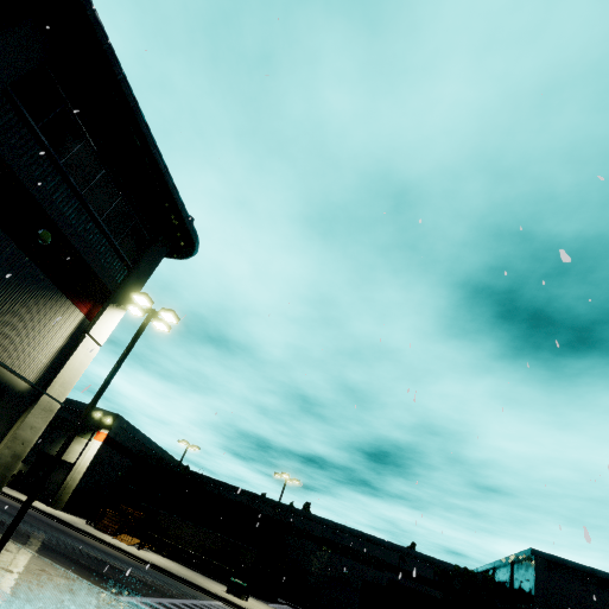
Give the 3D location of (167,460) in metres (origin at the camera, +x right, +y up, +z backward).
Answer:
(-19.97, -22.68, -52.10)

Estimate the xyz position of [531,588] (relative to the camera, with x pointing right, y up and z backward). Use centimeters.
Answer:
(2785, -3535, -4699)

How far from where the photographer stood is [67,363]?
12.8 meters

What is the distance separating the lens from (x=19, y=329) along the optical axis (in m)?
11.3

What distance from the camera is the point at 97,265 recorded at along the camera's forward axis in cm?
1393

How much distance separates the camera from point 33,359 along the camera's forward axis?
1184 centimetres

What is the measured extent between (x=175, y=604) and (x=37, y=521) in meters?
14.4

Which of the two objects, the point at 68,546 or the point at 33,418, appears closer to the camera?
the point at 33,418

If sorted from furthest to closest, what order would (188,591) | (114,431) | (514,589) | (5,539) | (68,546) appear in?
(514,589) → (114,431) → (188,591) → (68,546) → (5,539)

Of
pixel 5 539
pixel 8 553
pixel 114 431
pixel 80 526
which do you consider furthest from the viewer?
pixel 114 431

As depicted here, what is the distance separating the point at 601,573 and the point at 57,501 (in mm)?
61540

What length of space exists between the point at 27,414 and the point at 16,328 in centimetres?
294

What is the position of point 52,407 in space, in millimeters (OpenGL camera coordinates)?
(-8909, -3666, -12476)

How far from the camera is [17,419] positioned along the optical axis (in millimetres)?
11486

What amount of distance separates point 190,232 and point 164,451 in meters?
44.2

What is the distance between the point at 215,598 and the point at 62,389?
813 inches

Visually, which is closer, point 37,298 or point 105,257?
point 37,298

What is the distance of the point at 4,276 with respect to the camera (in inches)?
421

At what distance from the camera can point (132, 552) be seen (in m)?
27.4

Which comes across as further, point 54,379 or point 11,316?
point 54,379

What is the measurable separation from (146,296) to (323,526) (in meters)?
48.9

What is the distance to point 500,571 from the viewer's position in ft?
195

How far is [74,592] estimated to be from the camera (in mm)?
10885
